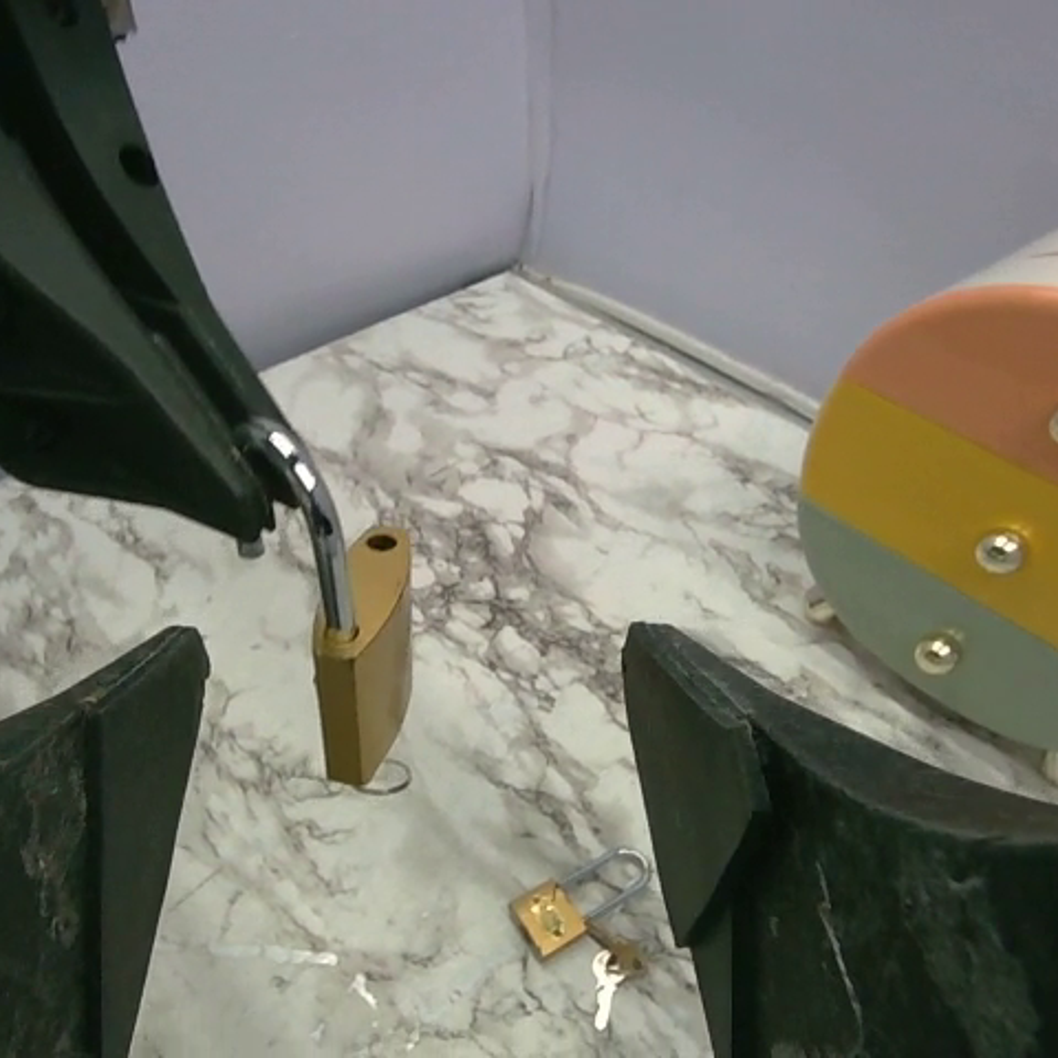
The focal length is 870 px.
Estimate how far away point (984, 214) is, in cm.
57.0
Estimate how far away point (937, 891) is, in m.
0.056
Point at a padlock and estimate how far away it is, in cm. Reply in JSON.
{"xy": [364, 583], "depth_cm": 19.4}
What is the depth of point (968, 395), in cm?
39.9
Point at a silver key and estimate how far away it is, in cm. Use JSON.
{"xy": [609, 979], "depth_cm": 39.9}
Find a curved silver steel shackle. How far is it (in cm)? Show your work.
Position in the image: (265, 435)
Edges: (264, 420), (354, 614)
Span in pixels = √((354 − 264)² + (614 − 420)²) = 214 px
True span ≈ 4.4 cm
Depth = focal length × true span / span in pixels = 870 × 4.4 / 214 = 17.9 cm
